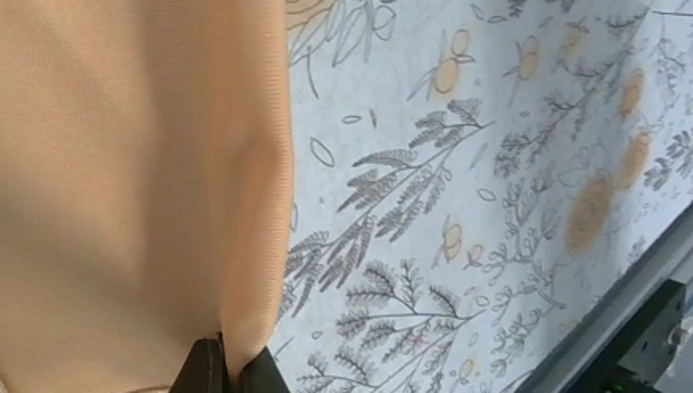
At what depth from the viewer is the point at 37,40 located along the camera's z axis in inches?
5.03

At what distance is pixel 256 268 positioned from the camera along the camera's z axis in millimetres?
135

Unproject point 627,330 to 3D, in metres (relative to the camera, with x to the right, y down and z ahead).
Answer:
(0.155, 0.076, 0.403)

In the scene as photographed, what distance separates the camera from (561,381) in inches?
14.31

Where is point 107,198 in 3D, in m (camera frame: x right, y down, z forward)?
(-0.051, 0.000, 0.141)

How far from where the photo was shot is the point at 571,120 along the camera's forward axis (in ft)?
0.97

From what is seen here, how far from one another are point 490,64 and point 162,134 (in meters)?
0.14

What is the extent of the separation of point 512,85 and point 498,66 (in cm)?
1.3

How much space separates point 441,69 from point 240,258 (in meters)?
0.11

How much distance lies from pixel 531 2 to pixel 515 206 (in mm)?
77

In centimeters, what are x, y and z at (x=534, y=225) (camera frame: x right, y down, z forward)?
(7.7, 1.3, 30.0)

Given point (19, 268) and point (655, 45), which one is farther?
point (655, 45)

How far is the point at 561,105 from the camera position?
0.939 feet

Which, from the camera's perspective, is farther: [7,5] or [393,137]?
[393,137]

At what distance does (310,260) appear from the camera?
20.2 cm

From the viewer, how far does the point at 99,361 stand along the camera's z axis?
0.15 metres

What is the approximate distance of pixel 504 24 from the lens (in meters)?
0.24

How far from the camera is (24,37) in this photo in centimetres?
12.6

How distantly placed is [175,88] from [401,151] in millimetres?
96

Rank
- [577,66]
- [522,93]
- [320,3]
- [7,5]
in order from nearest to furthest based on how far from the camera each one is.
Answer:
[7,5]
[320,3]
[522,93]
[577,66]

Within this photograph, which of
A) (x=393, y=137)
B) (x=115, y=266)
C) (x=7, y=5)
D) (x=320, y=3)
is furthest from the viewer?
(x=393, y=137)

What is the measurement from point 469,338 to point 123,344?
17.1 centimetres
